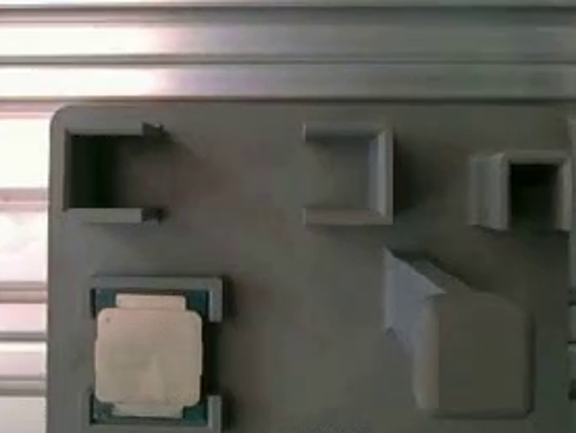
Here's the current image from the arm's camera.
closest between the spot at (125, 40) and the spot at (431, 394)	The spot at (431, 394).
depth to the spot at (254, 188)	13.7 inches.
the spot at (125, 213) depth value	12.2 inches.
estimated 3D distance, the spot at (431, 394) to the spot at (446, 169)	6.1 inches.
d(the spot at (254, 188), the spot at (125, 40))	3.3 inches.
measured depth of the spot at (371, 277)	13.7 inches.
